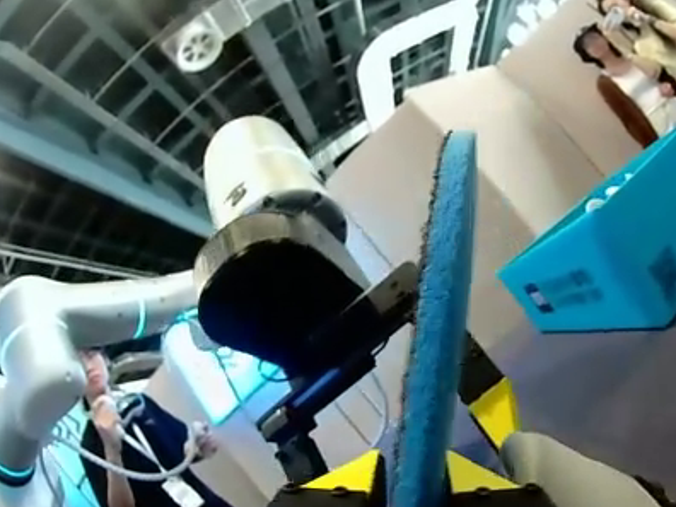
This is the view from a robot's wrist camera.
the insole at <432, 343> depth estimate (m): 0.075
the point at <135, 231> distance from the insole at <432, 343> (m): 5.876
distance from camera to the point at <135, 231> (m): 4.984
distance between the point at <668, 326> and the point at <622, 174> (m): 0.390
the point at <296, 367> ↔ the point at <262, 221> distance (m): 0.086
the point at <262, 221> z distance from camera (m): 0.163
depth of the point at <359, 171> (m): 1.985
